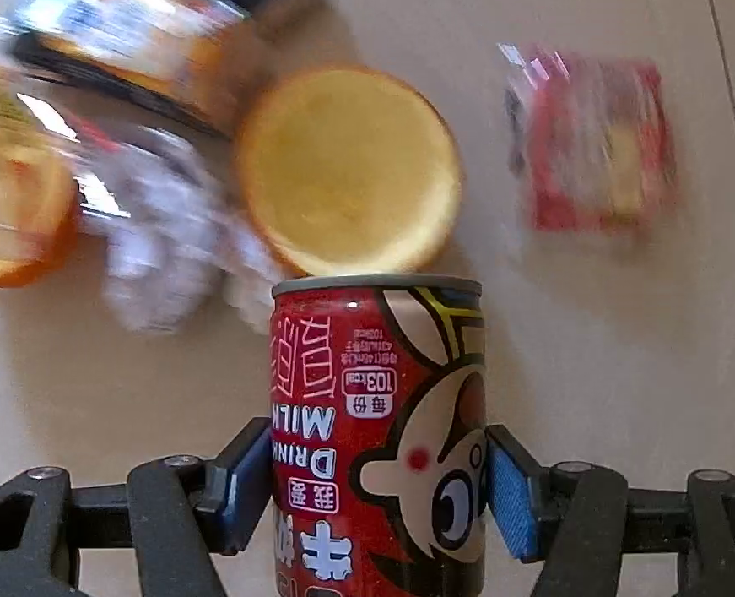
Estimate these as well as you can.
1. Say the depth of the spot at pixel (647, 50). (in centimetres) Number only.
25.3
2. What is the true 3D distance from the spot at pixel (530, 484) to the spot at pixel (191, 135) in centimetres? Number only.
21.0
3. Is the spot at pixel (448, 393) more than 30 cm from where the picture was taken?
No.
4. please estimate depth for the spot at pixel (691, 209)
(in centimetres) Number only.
24.6
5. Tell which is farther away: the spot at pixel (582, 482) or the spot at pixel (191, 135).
spot at pixel (191, 135)
